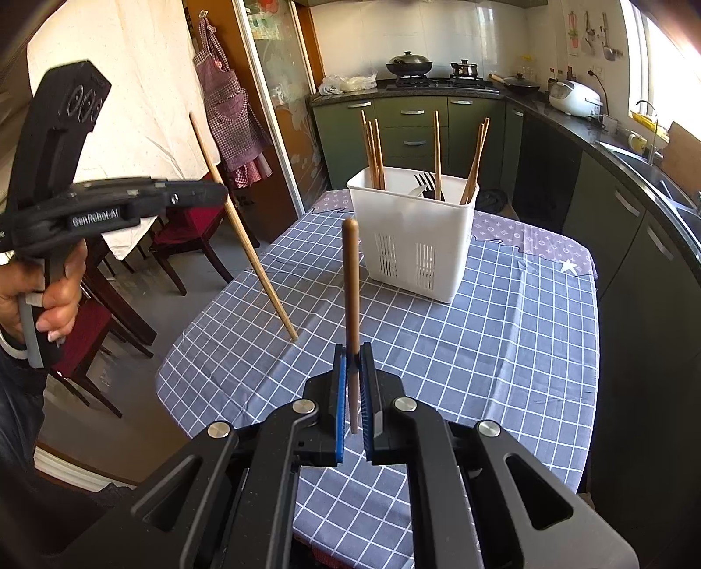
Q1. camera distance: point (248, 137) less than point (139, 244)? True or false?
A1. true

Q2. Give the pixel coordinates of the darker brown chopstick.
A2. (351, 280)

